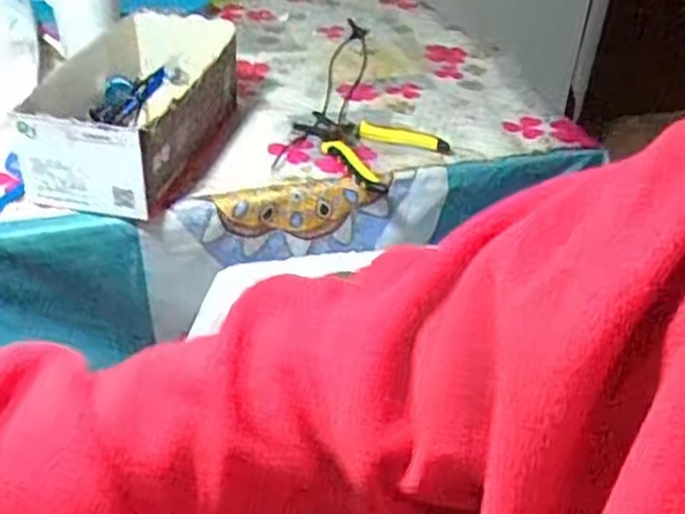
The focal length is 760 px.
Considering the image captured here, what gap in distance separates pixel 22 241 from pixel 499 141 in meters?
0.50

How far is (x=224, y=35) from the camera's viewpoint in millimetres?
797

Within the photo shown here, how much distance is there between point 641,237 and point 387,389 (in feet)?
0.42

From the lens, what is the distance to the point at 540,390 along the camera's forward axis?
0.797 ft

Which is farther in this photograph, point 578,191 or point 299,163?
point 299,163

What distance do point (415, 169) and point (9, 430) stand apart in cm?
54.8

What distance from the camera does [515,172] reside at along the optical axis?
2.685 ft

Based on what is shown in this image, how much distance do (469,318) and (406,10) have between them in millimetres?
908

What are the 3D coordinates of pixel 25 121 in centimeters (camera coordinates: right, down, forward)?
(-27.0, -11.5, 64.7)

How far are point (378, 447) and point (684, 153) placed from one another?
16.1cm

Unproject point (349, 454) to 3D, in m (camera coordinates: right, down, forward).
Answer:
(0.003, 0.084, 0.325)

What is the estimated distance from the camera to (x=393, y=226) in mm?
805

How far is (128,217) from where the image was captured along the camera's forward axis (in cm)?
68.7

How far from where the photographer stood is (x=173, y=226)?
0.71 metres

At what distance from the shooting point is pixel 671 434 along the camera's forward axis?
0.22 meters

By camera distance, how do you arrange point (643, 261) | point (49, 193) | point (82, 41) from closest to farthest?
point (643, 261)
point (49, 193)
point (82, 41)

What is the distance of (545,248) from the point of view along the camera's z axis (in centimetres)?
26.5

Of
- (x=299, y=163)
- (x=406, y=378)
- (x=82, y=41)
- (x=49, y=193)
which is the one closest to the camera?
(x=406, y=378)

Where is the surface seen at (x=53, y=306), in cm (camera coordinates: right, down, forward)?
(-27.4, 4.7, 72.3)

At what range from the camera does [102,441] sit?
32.3cm

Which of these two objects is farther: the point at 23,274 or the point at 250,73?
the point at 250,73

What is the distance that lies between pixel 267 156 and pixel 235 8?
1.158 ft

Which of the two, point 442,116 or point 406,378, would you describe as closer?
point 406,378
